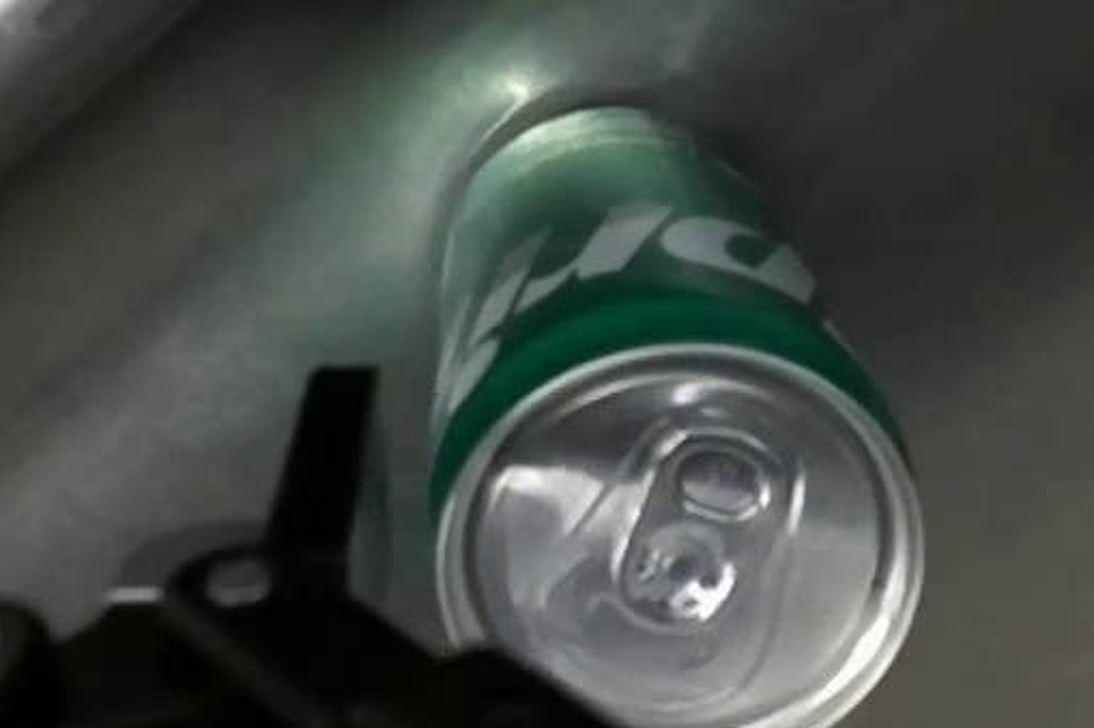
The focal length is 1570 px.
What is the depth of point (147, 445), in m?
0.278
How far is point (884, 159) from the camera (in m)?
0.264
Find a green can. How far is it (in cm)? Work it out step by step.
Position in the image: (628, 299)
Endpoints: (430, 439), (903, 439)
Size in pixels = 903 - 430 = 473 px
True size: about 5.2 cm
Depth = focal length * true size / size in pixels = 1570 * 5.2 / 473 = 17.3 cm
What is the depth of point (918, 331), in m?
0.275
